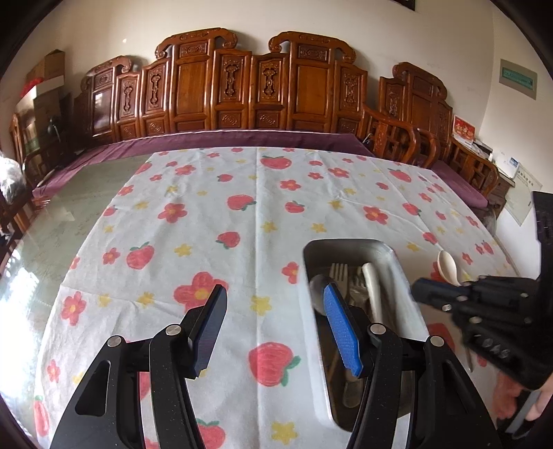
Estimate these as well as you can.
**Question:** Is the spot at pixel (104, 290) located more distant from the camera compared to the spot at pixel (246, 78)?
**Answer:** No

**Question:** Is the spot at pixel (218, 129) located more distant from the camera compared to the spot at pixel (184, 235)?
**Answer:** Yes

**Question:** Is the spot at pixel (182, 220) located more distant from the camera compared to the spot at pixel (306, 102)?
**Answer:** No

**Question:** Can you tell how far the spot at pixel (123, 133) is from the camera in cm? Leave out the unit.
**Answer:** 101.7

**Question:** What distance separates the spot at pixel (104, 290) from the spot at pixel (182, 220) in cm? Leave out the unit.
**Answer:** 17.7

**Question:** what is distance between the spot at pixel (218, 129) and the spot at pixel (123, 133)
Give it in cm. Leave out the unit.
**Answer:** 67.9

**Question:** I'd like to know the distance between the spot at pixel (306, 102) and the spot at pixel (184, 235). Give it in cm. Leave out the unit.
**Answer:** 110.4

